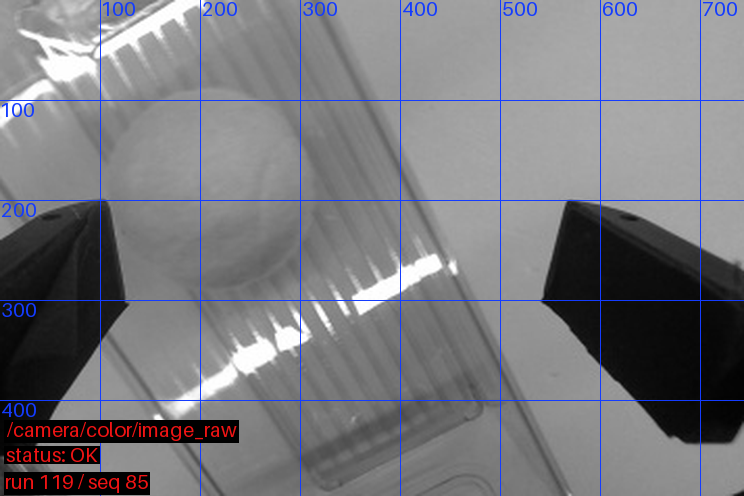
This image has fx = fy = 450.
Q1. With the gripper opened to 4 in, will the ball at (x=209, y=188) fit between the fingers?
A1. yep

